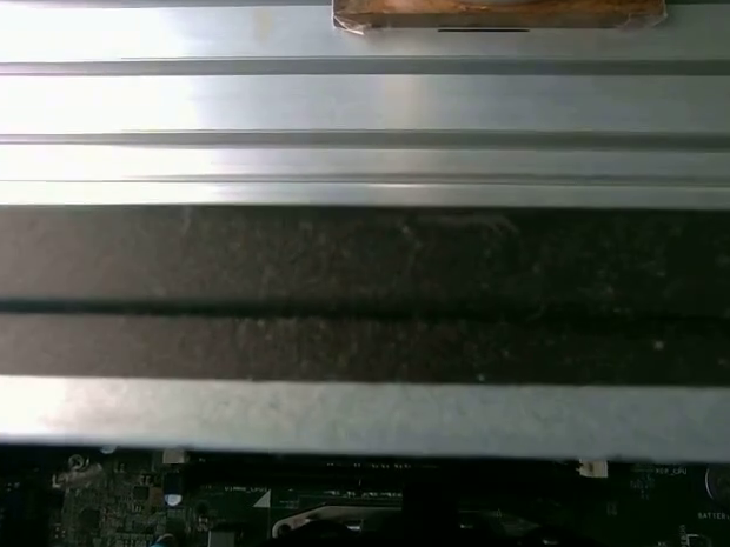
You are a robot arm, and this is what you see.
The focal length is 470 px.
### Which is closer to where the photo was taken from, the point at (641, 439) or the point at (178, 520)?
the point at (641, 439)

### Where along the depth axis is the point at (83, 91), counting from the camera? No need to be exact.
24 cm

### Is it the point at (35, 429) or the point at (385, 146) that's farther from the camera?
the point at (385, 146)

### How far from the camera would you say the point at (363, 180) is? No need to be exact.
23 cm

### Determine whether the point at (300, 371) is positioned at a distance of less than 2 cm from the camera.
nope

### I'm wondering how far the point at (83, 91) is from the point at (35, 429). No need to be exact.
26 cm

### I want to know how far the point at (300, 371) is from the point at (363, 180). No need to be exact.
20 cm

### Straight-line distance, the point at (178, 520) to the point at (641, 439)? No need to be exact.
18 cm

